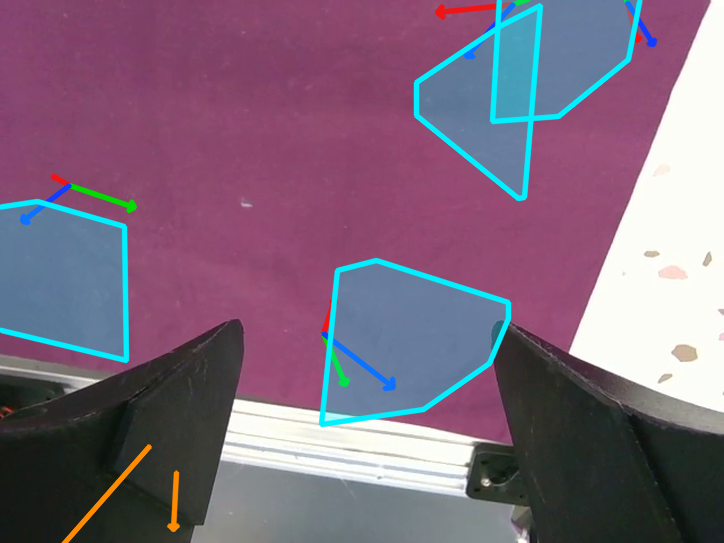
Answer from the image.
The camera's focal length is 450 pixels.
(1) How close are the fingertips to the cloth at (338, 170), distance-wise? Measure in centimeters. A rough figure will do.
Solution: Around 17 centimetres, I'd say.
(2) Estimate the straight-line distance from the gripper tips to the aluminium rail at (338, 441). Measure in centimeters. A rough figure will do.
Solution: I'd put it at 31 centimetres.
